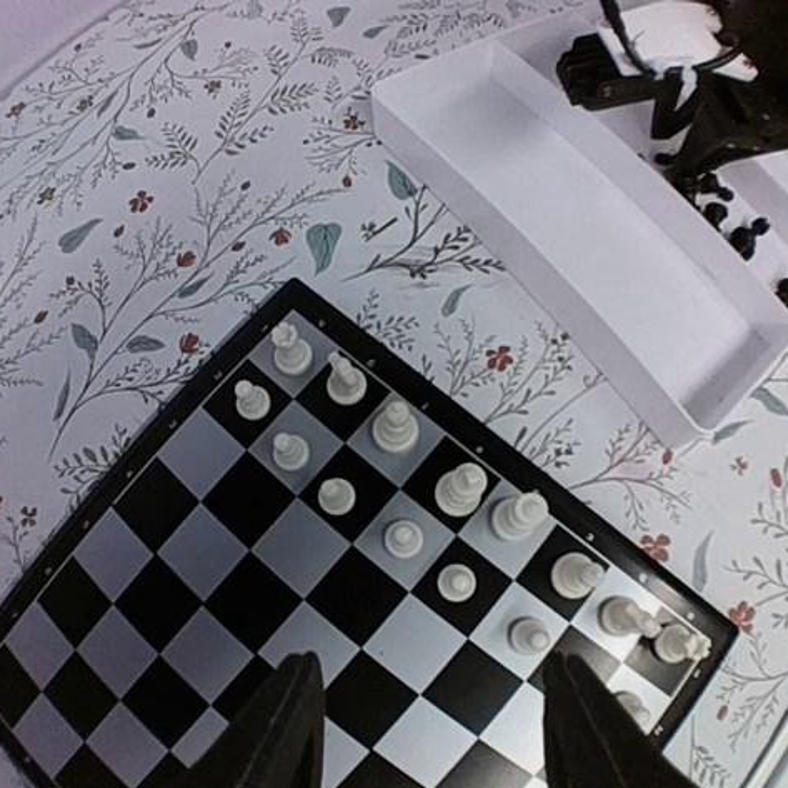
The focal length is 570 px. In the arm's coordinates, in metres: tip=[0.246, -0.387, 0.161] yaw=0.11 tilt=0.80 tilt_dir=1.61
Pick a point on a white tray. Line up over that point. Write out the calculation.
White tray: pixel (682, 324)
Spot straight below the gripper: (411, 632)
Offset right in the picture ≈ 0.149 m
Offset up in the picture ≈ 0.155 m
Picture right, in the arm's axes = (cos(yaw), sin(yaw)) = (cos(0.11), sin(0.11)) = (0.994, 0.110)
Picture up, in the arm's axes = (-sin(yaw), cos(yaw)) = (-0.110, 0.994)
Move = offset right · picture right + offset up · picture up = 0.149 · (0.994, 0.110) + 0.155 · (-0.110, 0.994) = (0.131, 0.170) m
Goal = tip + move = (0.246, -0.387) + (0.131, 0.170) = (0.377, -0.217) m
Distance to move = √(0.131² + 0.170²) = 0.215 m
Lined up before the move (within 0.02 m)? 0.215 ≥ 0.02, so no
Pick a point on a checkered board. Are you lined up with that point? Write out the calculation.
Checkered board: pixel (200, 567)
Spot straight below the gripper: (411, 632)
Offset right in the picture ≈ -0.092 m
Offset up in the picture ≈ 0.023 m
Picture right, in the arm's axes = (cos(yaw), sin(yaw)) = (cos(0.11), sin(0.11)) = (0.994, 0.110)
Picture up, in the arm's axes = (-sin(yaw), cos(yaw)) = (-0.110, 0.994)
Move = offset right · picture right + offset up · picture up = -0.092 · (0.994, 0.110) + 0.023 · (-0.110, 0.994) = (-0.094, 0.013) m
Goal = tip + move = (0.246, -0.387) + (-0.094, 0.013) = (0.152, -0.374) m
Distance to move = √((-0.094)² + 0.013²) = 0.095 m
Lined up (within 0.02 m)? 0.095 ≥ 0.02, so no
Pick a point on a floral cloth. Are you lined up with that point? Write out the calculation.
Floral cloth: pixel (190, 159)
Spot straight below the gripper: (411, 632)
Offset right in the picture ≈ -0.144 m
Offset up in the picture ≈ 0.265 m
Picture right, in the arm's axes = (cos(yaw), sin(yaw)) = (cos(0.11), sin(0.11)) = (0.994, 0.110)
Picture up, in the arm's axes = (-sin(yaw), cos(yaw)) = (-0.110, 0.994)
Move = offset right · picture right + offset up · picture up = -0.144 · (0.994, 0.110) + 0.265 · (-0.110, 0.994) = (-0.172, 0.248) m
Goal = tip + move = (0.246, -0.387) + (-0.172, 0.248) = (0.074, -0.139) m
Distance to move = √((-0.172)² + 0.248²) = 0.302 m
Lined up (within 0.02 m)? 0.302 ≥ 0.02, so no
